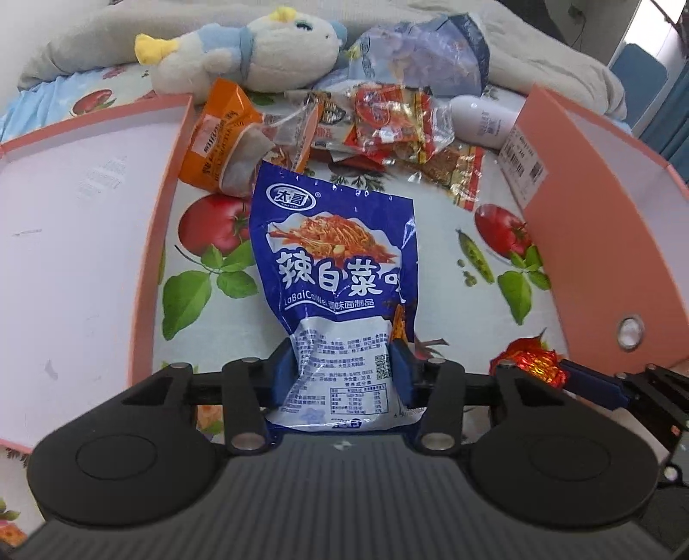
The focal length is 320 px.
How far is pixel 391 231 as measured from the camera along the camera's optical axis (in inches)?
8.15

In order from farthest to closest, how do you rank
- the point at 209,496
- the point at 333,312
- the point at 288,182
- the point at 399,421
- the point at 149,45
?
the point at 149,45
the point at 288,182
the point at 333,312
the point at 399,421
the point at 209,496

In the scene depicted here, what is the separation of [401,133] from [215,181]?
0.17 meters

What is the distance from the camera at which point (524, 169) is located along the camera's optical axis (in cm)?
30.1

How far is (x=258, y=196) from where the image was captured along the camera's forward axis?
0.602 ft

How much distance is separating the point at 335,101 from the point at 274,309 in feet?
0.78

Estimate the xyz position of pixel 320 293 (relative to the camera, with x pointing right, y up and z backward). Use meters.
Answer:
(-0.012, -0.012, -0.165)

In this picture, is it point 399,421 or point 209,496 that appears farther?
point 399,421

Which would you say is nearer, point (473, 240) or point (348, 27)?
point (473, 240)

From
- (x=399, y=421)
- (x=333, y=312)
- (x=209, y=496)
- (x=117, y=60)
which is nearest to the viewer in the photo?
(x=209, y=496)

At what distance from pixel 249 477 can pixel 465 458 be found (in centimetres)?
4.3

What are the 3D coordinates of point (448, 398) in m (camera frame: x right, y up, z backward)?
(0.028, -0.034, -0.078)

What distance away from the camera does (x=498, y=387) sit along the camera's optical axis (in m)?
0.08

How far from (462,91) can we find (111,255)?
1.444 feet

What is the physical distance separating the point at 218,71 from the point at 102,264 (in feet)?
0.73

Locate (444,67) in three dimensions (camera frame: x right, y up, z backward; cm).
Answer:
(13.1, 26.4, -34.7)

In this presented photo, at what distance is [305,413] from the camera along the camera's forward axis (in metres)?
0.13

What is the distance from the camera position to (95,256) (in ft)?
0.66

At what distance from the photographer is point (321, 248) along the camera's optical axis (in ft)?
0.59

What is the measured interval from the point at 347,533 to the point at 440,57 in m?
0.45

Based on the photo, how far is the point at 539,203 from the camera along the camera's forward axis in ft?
0.91

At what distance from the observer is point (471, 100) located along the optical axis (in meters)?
0.33

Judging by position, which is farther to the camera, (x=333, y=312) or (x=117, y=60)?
(x=117, y=60)
